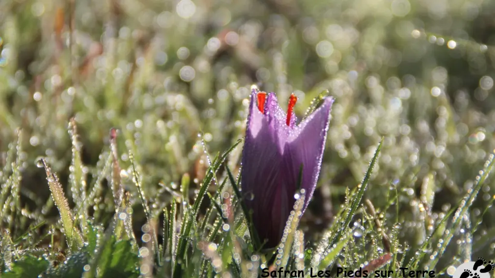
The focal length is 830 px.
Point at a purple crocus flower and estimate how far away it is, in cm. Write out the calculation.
Pixel: (280, 161)
Edge pixels: (263, 247), (293, 94)
Size in the image = √((293 − 263)² + (247 − 94)²) = 156 px
Physical size ≈ 4.0 cm
Distance = focal length × physical size / size in the image = 830 × 4.0 / 156 = 21.3 cm
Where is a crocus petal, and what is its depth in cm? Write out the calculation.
Pixel: (262, 171)
Edge pixels: (254, 90), (265, 237)
Size in the image = √((265 − 254)² + (237 − 90)²) = 147 px
Physical size ≈ 3.8 cm
Distance = focal length × physical size / size in the image = 830 × 3.8 / 147 = 21.5 cm
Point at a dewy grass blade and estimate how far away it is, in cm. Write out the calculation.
Pixel: (196, 208)
Edge pixels: (173, 276), (238, 140)
Size in the image = √((238 − 173)² + (276 − 140)²) = 151 px
Physical size ≈ 4.1 cm
Distance = focal length × physical size / size in the image = 830 × 4.1 / 151 = 22.5 cm
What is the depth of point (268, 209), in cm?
21.5
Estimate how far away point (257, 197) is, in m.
0.21
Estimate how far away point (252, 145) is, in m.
0.21
